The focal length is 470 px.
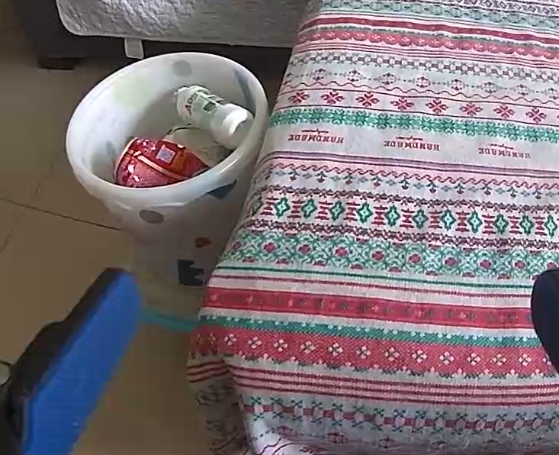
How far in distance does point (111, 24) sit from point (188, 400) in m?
0.69

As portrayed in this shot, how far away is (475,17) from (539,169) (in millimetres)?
222

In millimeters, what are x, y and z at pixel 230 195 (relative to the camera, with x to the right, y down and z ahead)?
(-40, -25, 383)

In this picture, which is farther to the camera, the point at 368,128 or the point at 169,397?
the point at 169,397

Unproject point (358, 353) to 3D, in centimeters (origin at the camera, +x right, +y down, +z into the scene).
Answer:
(4.0, 6.8, 24.1)

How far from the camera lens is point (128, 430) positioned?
547 mm

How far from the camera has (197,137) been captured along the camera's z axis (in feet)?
1.43

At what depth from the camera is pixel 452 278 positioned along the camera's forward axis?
26.2 centimetres

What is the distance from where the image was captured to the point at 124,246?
27.81 inches

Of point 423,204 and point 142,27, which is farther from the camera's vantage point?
point 142,27

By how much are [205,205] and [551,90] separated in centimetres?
31.5

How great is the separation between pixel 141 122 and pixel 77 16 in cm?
51.9

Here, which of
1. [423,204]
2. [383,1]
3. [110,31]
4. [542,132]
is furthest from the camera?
[110,31]

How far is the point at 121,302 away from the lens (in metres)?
0.10

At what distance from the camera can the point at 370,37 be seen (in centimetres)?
41.4

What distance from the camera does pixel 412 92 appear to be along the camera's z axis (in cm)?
36.4

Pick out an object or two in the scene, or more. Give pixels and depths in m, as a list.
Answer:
- red wrapper [156, 162]: 0.408 m
- white trash bin [103, 120]: 0.444 m
- white plastic bottle [213, 114]: 0.406 m

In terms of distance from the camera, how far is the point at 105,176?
1.500 ft
